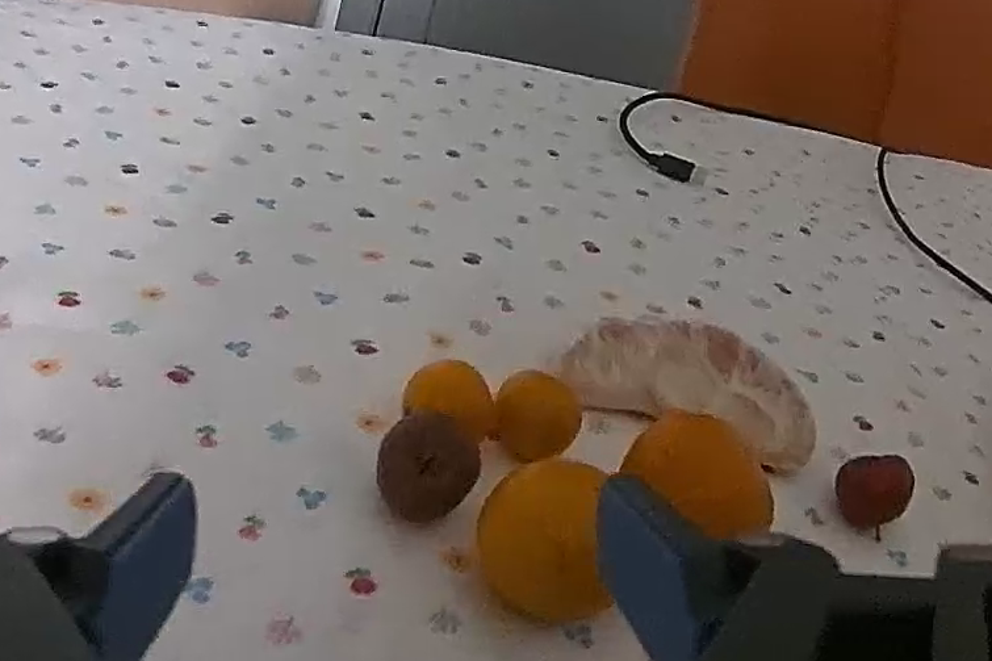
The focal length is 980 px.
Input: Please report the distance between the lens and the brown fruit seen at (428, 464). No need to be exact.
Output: approx. 23 centimetres
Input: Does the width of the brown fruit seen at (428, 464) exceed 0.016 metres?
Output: yep
